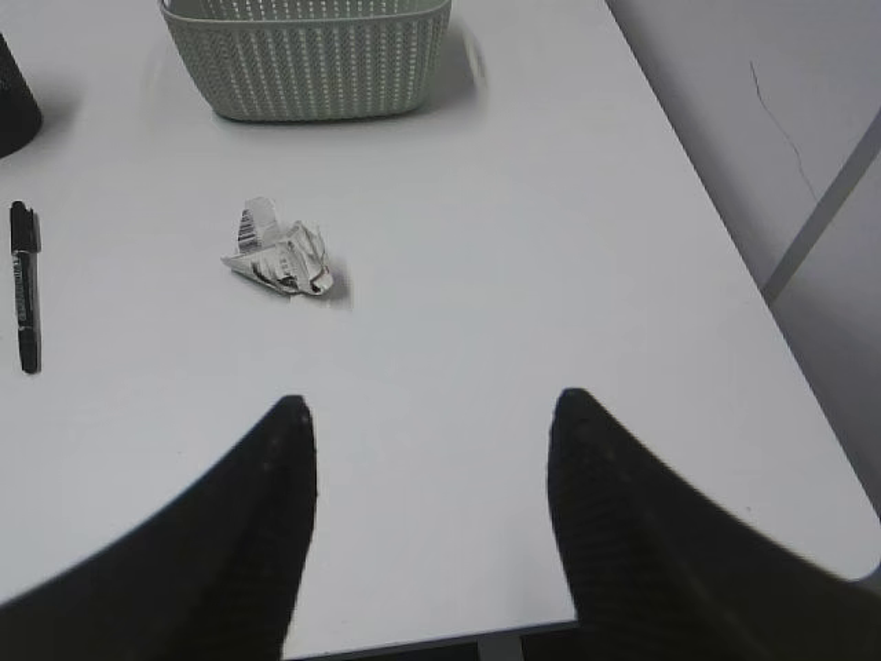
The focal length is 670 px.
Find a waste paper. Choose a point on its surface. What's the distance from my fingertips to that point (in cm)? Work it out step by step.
Where the fingertips would meet: at (436, 446), depth ≈ 12.1 cm
Waste paper: at (280, 256), depth ≈ 41.9 cm
Ahead = object depth - fingertip depth = 41.9 - 12.1 = 29.8 cm
Right of the fingertips ≈ -10.0 cm
Down from the fingertips ≈ -5.5 cm
Total distance = sqrt(ahead^2 + right^2 + down^2) = sqrt(29.8^2 + (-10.0)^2 + (-5.5)^2) = 31.9 cm
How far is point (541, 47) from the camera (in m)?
0.603
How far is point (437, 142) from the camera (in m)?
0.520
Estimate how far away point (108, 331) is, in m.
0.404
